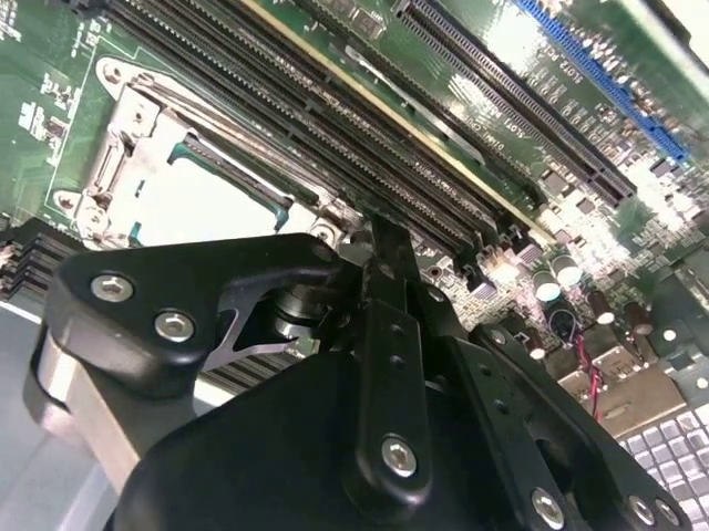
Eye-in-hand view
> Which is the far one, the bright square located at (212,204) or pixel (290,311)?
the bright square located at (212,204)
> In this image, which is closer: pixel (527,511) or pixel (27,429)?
pixel (527,511)
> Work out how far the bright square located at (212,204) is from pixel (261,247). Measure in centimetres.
about 5.7 cm
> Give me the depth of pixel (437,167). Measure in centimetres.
about 14.1 cm
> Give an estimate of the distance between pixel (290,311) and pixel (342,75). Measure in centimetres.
about 6.7 cm
